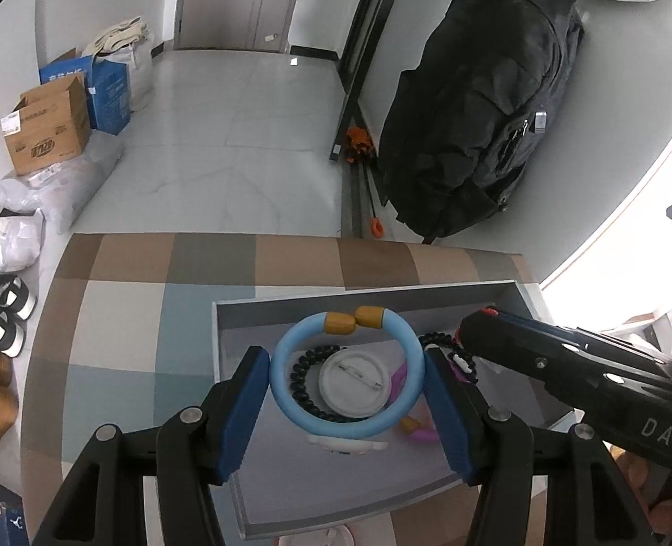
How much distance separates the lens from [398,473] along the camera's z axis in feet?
0.482

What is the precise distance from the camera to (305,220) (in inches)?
33.02

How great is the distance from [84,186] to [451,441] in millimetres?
987

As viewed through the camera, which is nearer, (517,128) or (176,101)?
(517,128)

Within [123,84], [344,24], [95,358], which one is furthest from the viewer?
[344,24]

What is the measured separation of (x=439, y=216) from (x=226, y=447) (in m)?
0.445

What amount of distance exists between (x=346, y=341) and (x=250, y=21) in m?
2.335

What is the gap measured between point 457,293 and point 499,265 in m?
0.143

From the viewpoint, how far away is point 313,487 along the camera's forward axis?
0.133m

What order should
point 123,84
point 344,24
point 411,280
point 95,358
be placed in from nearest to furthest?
point 95,358 → point 411,280 → point 123,84 → point 344,24

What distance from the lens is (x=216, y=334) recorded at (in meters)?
0.114

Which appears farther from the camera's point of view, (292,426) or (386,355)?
(386,355)

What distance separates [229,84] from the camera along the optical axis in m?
1.297

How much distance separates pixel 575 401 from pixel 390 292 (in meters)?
0.099

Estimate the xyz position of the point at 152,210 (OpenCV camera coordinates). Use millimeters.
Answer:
(-506, -174, 734)

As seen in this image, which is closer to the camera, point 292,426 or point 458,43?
point 292,426

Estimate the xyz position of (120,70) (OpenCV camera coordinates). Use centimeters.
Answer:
(-79.4, -74.3, 73.7)

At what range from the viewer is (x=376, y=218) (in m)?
0.876

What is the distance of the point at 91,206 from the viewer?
68.4cm

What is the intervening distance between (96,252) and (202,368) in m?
0.126

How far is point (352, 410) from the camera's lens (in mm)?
159

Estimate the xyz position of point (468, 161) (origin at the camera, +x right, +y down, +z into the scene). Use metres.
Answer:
(0.178, -0.151, 0.369)

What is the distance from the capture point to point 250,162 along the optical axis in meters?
0.940
